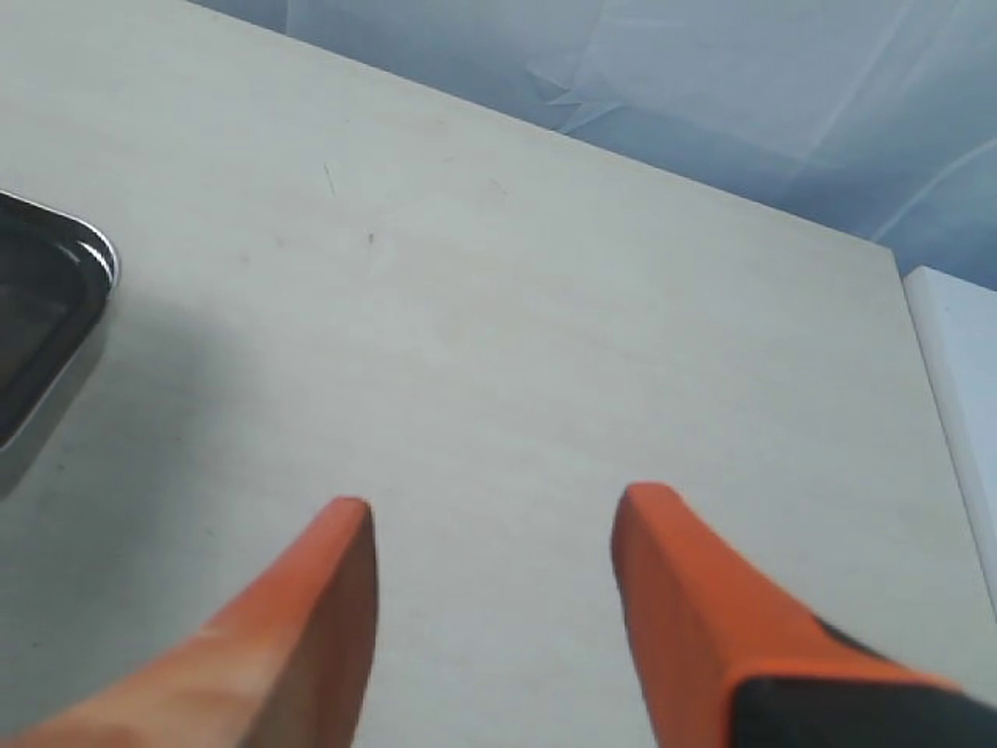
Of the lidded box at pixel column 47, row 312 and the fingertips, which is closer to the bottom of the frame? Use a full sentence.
The fingertips are closer to the bottom edge than the lidded box at pixel column 47, row 312.
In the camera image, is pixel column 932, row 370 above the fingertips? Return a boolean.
True.
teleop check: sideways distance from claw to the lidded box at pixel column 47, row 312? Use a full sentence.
Lining my fingers up with the lidded box at pixel column 47, row 312 takes a sideways move of 9.3 inches left.
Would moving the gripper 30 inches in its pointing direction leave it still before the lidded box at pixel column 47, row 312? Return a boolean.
False
